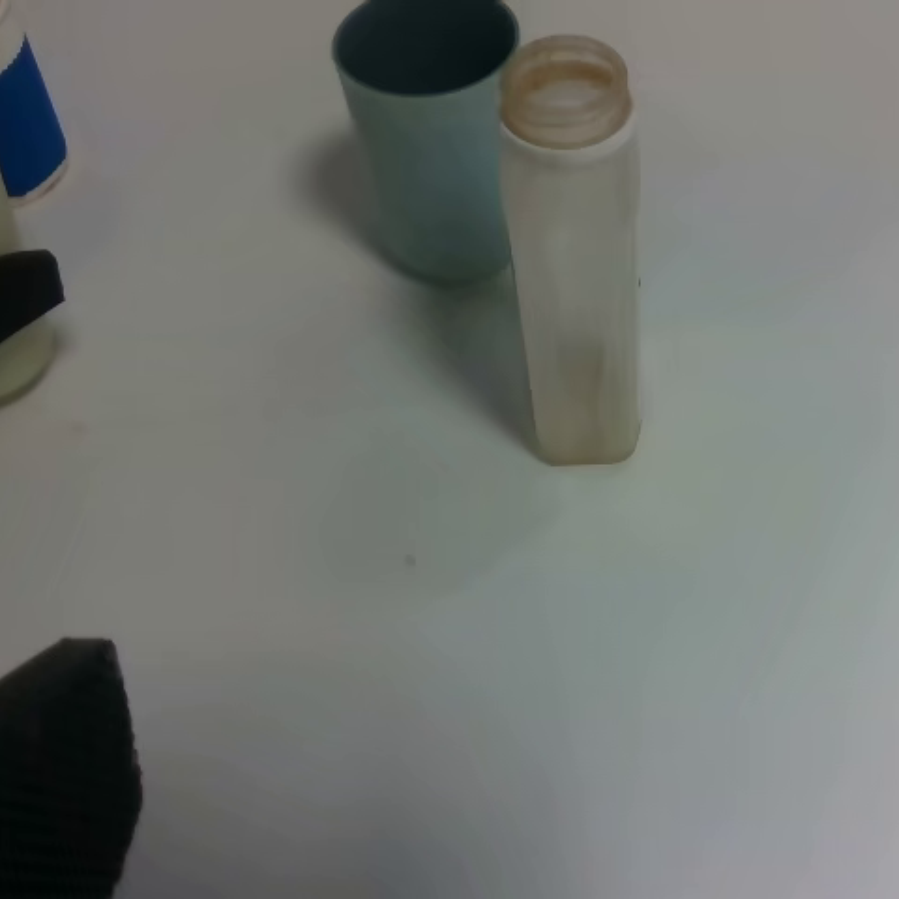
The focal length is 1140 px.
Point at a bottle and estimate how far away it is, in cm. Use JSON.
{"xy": [570, 148], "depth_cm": 30.6}
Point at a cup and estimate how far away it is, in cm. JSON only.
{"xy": [420, 64], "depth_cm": 45.3}
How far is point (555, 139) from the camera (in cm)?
30.5
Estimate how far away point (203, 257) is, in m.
0.479
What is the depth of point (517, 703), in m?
0.353
